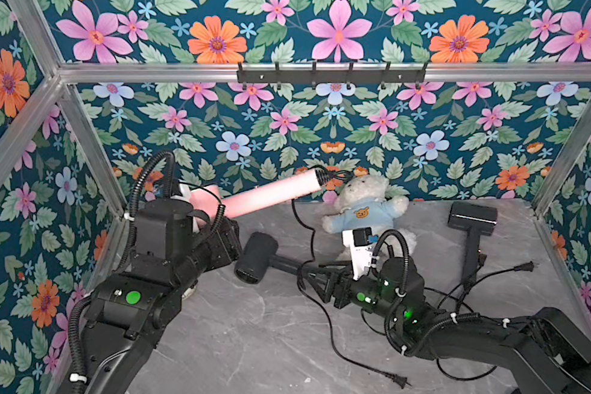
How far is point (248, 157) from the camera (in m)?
1.145
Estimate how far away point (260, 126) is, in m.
1.079
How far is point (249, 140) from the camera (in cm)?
110.3
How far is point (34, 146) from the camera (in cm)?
91.0
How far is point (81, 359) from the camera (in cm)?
44.7
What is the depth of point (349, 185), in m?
1.133
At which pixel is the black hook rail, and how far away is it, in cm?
(279, 76), 94.1 cm
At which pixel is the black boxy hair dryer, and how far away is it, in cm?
(478, 219), 112.2 cm
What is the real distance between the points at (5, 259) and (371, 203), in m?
0.791
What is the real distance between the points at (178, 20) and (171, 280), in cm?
60.3
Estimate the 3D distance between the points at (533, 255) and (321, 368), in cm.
62.5
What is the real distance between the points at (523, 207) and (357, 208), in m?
0.493
